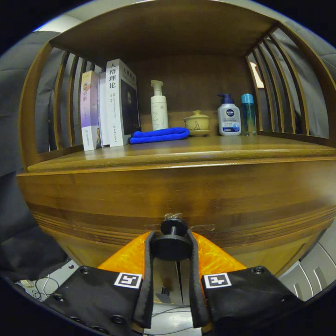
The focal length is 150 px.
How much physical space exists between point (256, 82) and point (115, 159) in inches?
20.33

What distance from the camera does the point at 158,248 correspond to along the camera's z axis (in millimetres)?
109

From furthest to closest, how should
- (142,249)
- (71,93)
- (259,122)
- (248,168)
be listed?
(259,122) → (71,93) → (248,168) → (142,249)

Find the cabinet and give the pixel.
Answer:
[68,242]

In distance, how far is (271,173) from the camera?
131 millimetres

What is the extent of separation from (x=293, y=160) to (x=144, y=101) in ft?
1.539

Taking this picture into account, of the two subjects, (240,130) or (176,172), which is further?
(240,130)

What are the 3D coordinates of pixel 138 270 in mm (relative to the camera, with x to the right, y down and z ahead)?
(-20, 74, 75)

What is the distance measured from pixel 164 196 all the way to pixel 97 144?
0.877 ft

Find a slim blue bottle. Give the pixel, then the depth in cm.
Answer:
(247, 113), 36.1 cm

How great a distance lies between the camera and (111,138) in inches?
12.95

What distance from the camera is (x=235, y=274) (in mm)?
58

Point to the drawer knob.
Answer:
[171,246]

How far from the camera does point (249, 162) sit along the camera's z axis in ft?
0.441

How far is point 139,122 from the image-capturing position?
1.505 feet

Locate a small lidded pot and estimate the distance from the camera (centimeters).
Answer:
[197,122], 38.1 centimeters

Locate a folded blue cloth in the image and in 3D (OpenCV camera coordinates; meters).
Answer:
[159, 135], at (-0.020, -0.083, 0.335)

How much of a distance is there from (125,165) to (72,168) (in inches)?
3.02

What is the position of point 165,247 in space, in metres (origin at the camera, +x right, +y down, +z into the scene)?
(-0.002, 0.074, 0.108)

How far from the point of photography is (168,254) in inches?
4.22

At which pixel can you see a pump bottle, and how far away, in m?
(158, 105), 0.372 m

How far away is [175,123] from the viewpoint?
0.479 meters

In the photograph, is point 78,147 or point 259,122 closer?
point 78,147
